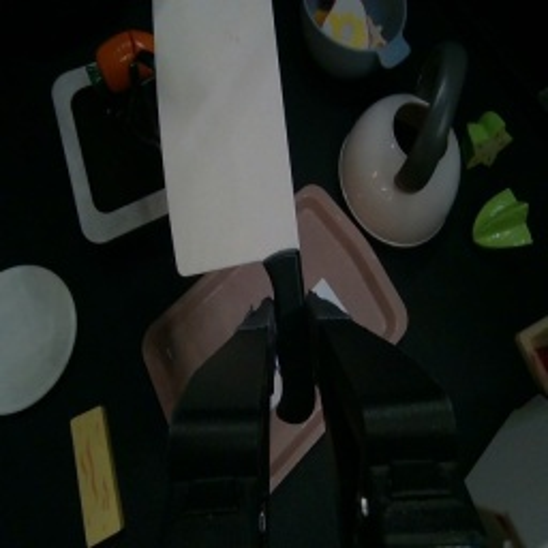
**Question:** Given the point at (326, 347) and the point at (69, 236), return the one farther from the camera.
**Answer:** The point at (69, 236) sits farther back.

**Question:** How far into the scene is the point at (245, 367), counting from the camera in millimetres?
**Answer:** I'd say 91 mm.

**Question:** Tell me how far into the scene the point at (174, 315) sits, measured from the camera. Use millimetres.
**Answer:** The point at (174, 315) sits about 330 mm away.

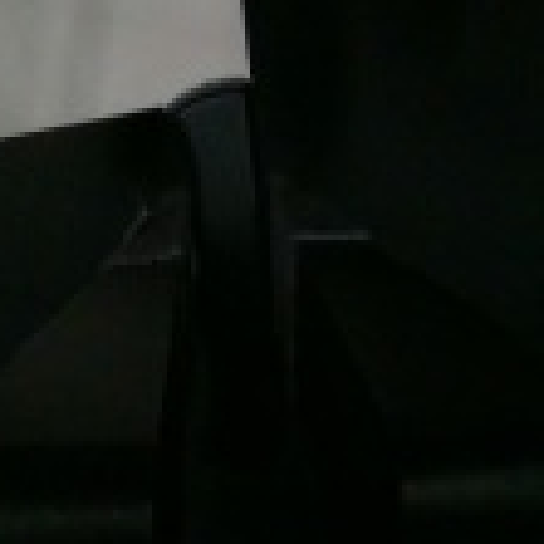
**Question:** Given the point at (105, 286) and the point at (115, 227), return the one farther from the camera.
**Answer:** The point at (115, 227) sits farther back.

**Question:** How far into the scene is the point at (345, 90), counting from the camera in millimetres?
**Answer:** I'd say 205 mm.

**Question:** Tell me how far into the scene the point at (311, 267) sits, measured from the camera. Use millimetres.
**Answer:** The point at (311, 267) sits about 111 mm away.

